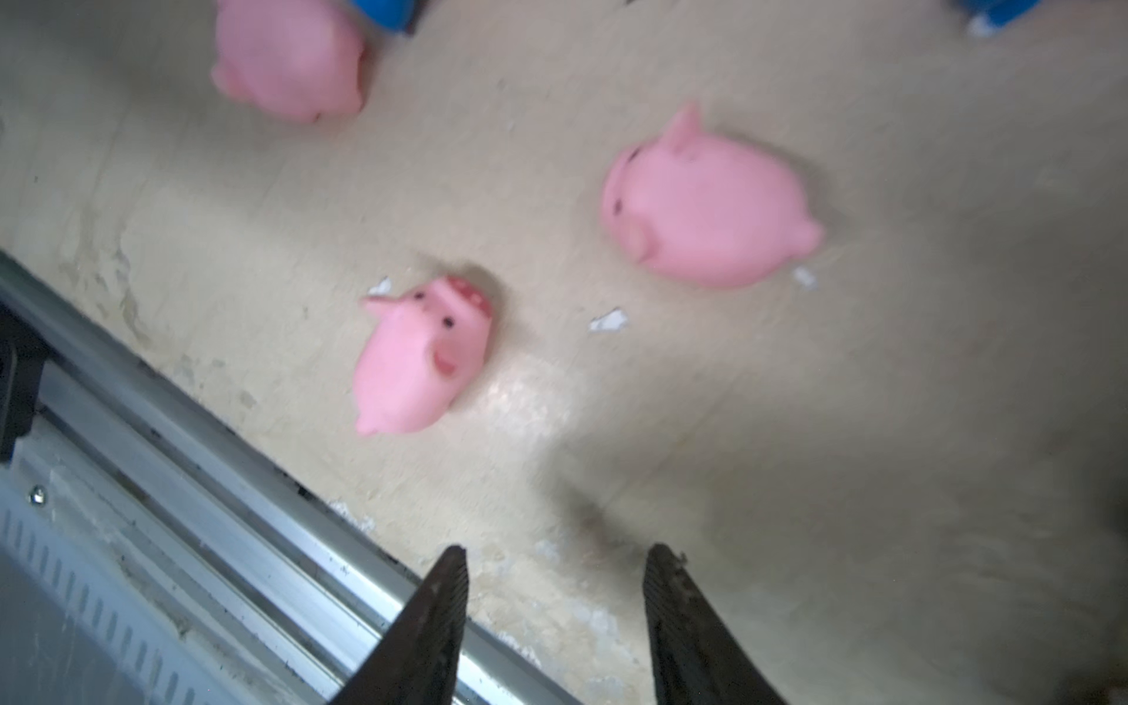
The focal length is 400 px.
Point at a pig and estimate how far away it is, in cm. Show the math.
Pixel: (421, 359)
Edges: (412, 432), (432, 280)
Size in the image = √((432 - 412)² + (432 - 280)²) = 153 px
Physical size ≈ 4.1 cm
Depth = focal length × physical size / size in the image = 400 × 4.1 / 153 = 10.7 cm
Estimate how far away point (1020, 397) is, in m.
0.09
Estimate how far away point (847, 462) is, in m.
0.10
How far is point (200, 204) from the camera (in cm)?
15.9
